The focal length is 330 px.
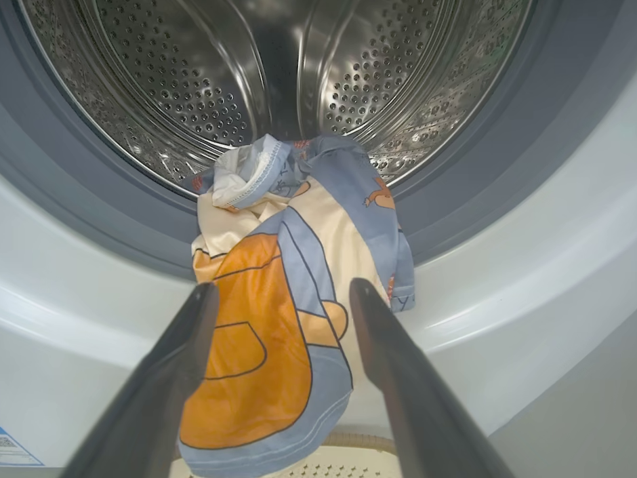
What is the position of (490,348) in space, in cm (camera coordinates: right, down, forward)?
(12.2, 7.9, 24.8)

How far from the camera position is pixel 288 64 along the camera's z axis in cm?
41.6

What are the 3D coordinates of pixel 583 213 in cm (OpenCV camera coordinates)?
(15.2, -1.5, 19.8)

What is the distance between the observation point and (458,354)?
0.822ft

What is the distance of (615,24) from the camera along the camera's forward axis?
143 millimetres

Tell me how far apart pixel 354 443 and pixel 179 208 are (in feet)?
0.837

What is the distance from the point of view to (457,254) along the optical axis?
0.208 meters

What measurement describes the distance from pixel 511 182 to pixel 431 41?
1.098ft

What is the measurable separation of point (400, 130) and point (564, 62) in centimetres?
30.5

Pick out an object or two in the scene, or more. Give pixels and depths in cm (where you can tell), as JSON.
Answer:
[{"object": "hanging clothes", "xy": [266, 319]}, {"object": "drum", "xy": [238, 75], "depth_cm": 42.3}]

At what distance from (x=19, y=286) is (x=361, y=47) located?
43.9 centimetres

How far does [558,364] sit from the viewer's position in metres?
0.271

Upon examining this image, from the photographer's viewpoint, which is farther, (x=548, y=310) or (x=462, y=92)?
(x=462, y=92)

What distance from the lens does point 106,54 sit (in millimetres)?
383

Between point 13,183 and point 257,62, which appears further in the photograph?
point 257,62

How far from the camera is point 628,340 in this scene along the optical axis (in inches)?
10.05

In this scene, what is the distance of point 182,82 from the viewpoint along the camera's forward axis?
0.422 m

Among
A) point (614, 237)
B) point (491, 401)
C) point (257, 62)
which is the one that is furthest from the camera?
point (257, 62)
